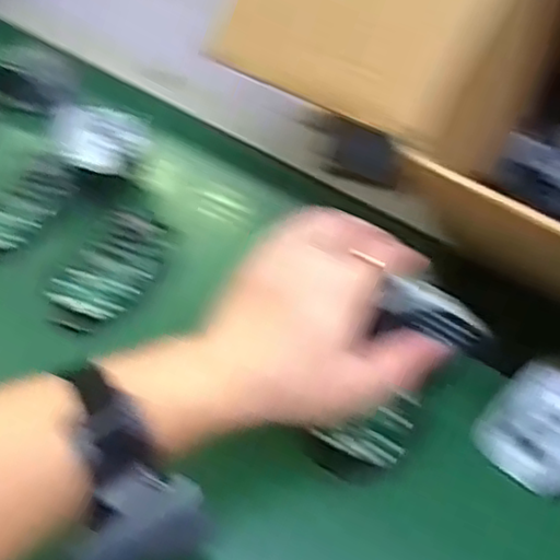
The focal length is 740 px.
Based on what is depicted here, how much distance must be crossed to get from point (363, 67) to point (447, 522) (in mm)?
273

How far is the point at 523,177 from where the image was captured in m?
0.53

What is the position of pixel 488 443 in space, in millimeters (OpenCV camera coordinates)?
(119, 97, 456)

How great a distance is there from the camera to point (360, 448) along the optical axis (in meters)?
0.45

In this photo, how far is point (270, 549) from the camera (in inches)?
17.23

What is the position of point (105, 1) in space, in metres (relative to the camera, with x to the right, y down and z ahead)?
(-0.204, -0.321, 0.834)

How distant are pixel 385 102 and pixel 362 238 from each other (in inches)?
3.50

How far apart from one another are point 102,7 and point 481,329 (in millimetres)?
592

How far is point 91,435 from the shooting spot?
1.081 feet

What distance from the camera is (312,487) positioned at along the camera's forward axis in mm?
452

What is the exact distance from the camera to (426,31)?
44.3cm

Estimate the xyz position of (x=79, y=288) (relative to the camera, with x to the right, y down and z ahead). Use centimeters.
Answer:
(-14.7, 0.6, 52.0)

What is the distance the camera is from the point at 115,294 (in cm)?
52.0

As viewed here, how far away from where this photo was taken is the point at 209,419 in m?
0.36

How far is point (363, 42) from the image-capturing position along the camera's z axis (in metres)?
0.45
